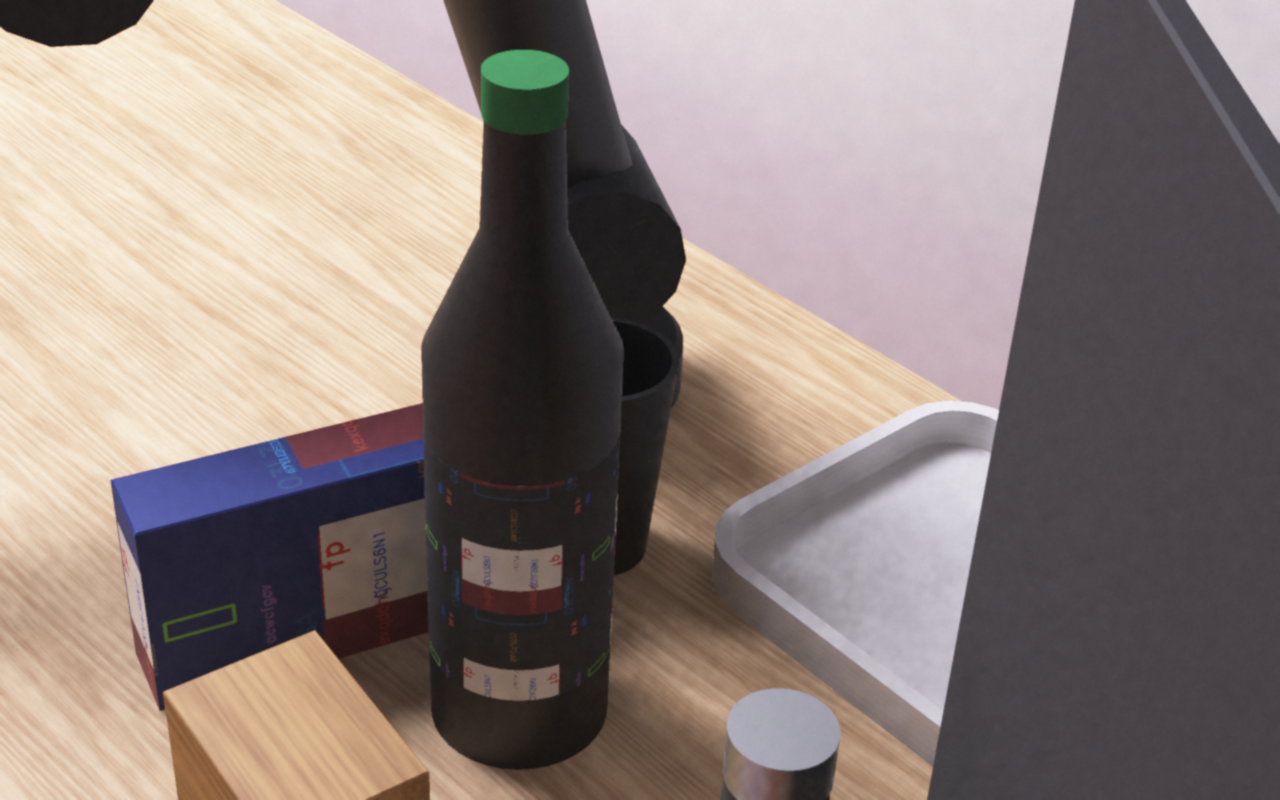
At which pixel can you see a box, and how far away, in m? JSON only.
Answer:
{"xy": [277, 547], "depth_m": 0.810}

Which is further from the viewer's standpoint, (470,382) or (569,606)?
(569,606)

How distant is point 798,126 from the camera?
4.032 feet

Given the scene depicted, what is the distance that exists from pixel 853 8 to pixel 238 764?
0.642m

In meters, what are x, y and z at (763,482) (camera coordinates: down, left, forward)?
(0.041, -0.062, 0.976)

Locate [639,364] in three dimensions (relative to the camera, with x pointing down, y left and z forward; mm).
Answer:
(-16, 0, 898)

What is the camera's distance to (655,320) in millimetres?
1027

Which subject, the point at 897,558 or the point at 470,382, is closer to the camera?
the point at 470,382

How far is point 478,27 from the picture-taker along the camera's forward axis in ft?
2.879

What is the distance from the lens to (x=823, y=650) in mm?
854

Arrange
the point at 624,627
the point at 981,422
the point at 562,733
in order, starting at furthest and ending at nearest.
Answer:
the point at 981,422 → the point at 624,627 → the point at 562,733

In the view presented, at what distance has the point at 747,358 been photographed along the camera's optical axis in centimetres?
106.4

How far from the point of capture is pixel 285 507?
0.800 meters

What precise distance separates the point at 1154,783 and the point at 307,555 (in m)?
0.494

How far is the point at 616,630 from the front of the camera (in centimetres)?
88.4

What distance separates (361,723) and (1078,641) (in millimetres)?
347

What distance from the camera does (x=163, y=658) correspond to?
81.5cm

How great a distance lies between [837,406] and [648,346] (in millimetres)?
175
